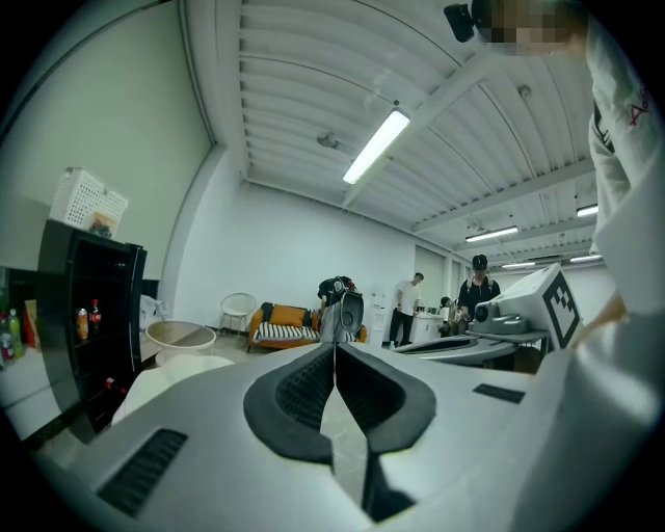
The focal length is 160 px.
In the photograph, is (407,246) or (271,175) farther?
(407,246)

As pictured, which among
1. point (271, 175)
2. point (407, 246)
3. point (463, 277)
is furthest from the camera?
point (463, 277)

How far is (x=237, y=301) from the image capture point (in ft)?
7.528

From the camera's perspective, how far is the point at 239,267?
7.922 ft

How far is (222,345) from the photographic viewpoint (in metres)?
1.772

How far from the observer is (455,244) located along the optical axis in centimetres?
406.4

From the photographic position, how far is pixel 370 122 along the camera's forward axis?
54.19 inches

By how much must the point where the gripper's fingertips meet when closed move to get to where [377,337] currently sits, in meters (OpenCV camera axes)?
(0.825, 1.318, 2.653)

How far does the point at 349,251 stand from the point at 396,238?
4.263ft

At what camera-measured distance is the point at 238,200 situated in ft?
8.201

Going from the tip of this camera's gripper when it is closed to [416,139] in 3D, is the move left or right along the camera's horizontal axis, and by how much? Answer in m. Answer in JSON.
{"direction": "right", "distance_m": 0.974}

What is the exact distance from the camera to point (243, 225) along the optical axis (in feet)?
8.215

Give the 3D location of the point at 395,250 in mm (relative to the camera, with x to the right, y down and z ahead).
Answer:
(1422, -327, 3473)

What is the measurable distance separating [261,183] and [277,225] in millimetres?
866

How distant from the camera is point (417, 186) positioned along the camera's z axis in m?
2.258

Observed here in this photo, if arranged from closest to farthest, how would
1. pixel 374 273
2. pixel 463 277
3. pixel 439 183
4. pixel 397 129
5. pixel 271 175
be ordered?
pixel 397 129, pixel 439 183, pixel 271 175, pixel 374 273, pixel 463 277

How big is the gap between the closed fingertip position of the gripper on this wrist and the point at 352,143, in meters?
2.320

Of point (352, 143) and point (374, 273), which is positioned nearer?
point (352, 143)

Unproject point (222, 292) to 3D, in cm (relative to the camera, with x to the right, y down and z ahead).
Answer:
(-183.5, 45.5, 226.5)

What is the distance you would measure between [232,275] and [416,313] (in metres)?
3.729

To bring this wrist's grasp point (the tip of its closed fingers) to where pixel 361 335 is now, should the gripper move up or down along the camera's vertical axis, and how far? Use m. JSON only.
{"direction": "down", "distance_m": 1.030}

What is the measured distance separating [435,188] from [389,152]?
118.1 centimetres

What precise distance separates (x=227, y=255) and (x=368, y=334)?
2.873 metres

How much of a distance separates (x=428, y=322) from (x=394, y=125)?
11.542 feet

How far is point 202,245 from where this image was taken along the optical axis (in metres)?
1.692

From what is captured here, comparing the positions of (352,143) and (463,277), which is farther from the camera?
(463,277)

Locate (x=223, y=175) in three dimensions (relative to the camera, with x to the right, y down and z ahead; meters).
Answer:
(-1.536, -1.262, 1.753)
